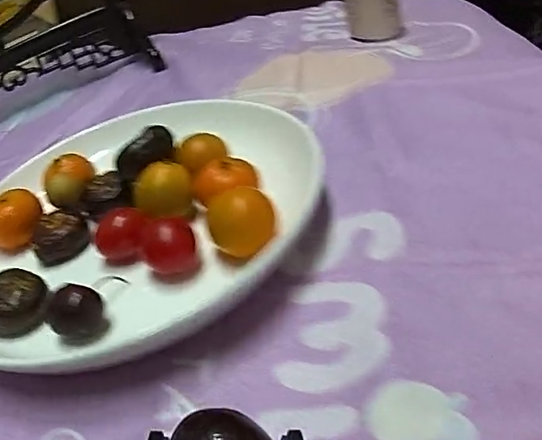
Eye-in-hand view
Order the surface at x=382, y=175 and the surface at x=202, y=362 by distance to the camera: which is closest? The nearer one is the surface at x=202, y=362.
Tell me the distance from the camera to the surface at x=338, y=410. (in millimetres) It's about 180 mm away.
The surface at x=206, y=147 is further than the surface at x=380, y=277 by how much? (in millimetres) 70 mm, approximately.
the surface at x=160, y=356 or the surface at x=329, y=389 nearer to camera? The surface at x=329, y=389 is the nearer one.
